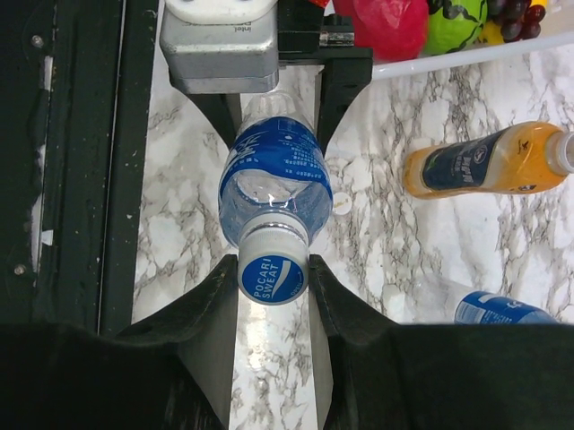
camera to point (508, 70) distance pls
Report lengths in m. -> About 0.493m
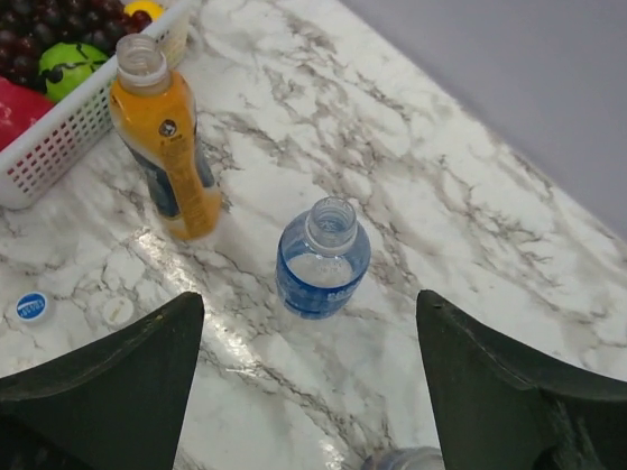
camera to point (217, 322) distance pls
Report lengths in m. -> About 0.425m
